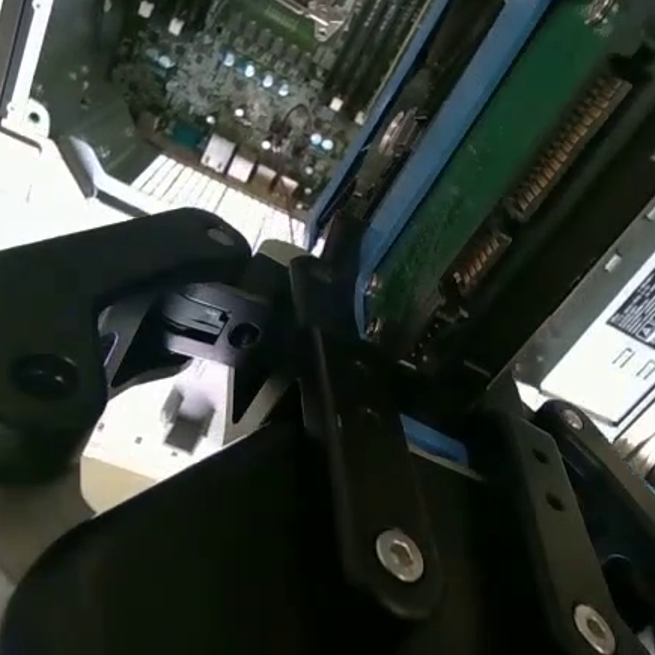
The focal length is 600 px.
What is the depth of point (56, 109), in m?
0.31
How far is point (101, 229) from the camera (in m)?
0.10
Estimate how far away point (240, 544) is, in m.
0.07
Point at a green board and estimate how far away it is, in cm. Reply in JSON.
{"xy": [563, 56], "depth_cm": 9.5}
